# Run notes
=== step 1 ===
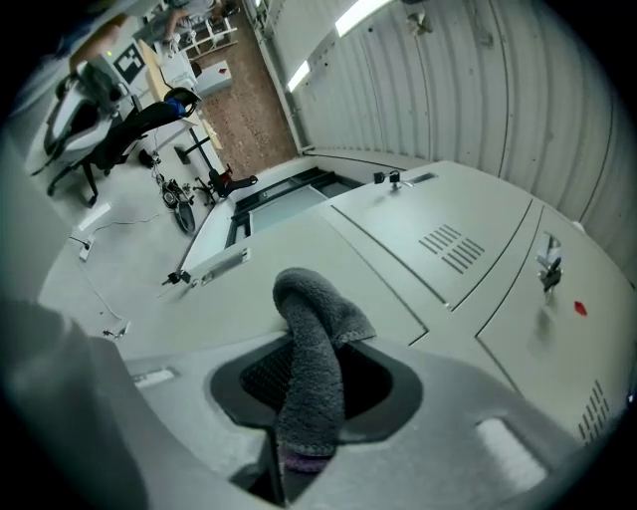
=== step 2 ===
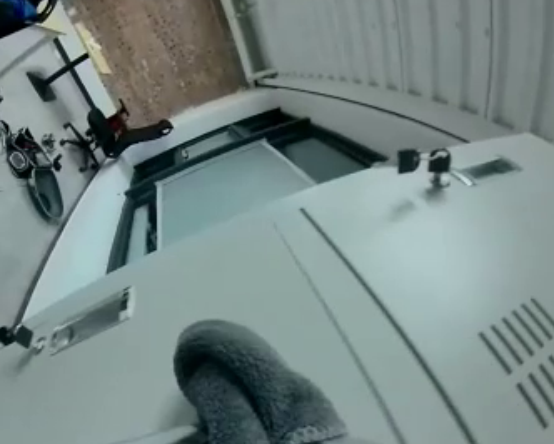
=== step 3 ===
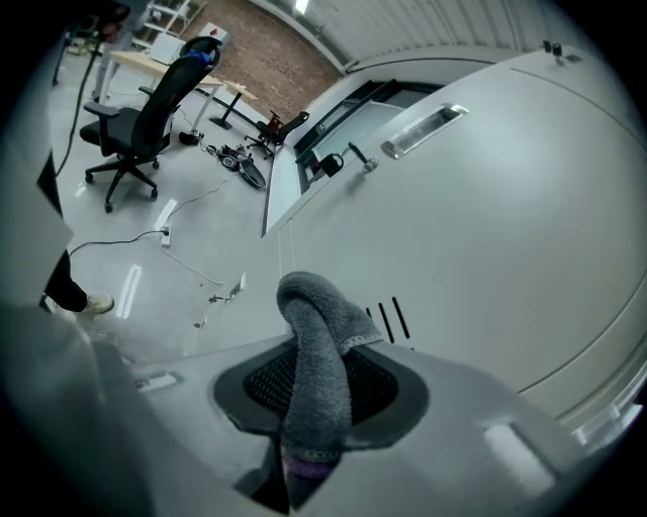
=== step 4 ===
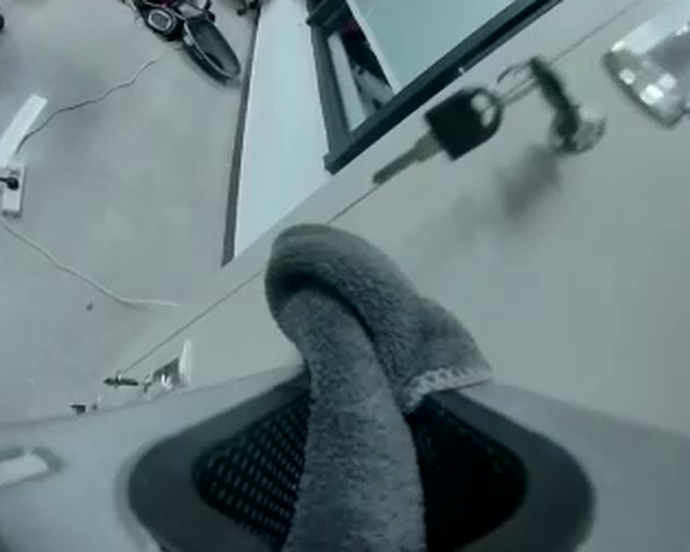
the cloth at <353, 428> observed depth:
0.3ft
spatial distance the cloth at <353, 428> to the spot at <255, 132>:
5.4ft
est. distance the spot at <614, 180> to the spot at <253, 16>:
10.8ft
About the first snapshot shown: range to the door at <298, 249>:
0.7ft
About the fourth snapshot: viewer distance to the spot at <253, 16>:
7.6ft
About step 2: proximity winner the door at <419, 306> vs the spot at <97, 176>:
the door at <419, 306>
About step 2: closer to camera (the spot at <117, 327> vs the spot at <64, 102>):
the spot at <117, 327>
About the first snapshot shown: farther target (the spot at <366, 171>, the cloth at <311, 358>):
the spot at <366, 171>
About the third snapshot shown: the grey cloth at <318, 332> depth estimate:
0.3ft
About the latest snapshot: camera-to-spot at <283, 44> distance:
5.9ft
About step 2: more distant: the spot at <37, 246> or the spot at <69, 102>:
the spot at <69, 102>
